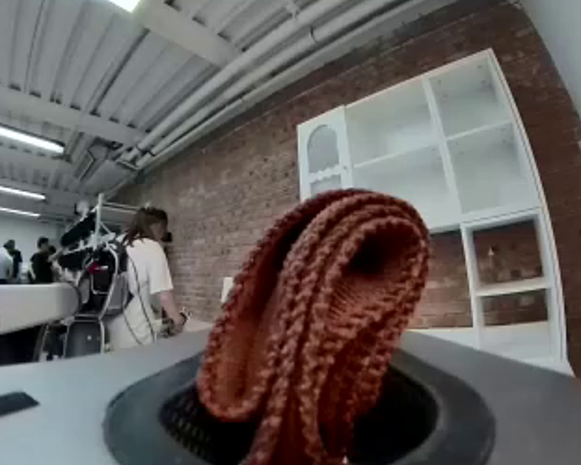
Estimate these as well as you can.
1. Give the 3D distance separating the point at (488,279) and the point at (69,93). I need it in m.
3.90
2. Out of the point at (546,17) and the point at (69,93), which one is the farther away?
point at (69,93)
3. How far does the camera sit from the point at (434,205) in m?
1.20
4. What's the depth of the point at (522,192) in this frame in m?
0.96
5. Given the point at (226,13) and the point at (488,279), return the one farther from the camera.
point at (226,13)
6. How far does the point at (263,155) lie from the point of view of this shot in m?
2.12
7. Please give distance of the point at (263,155) from the point at (546,17). I need it in m.
1.98
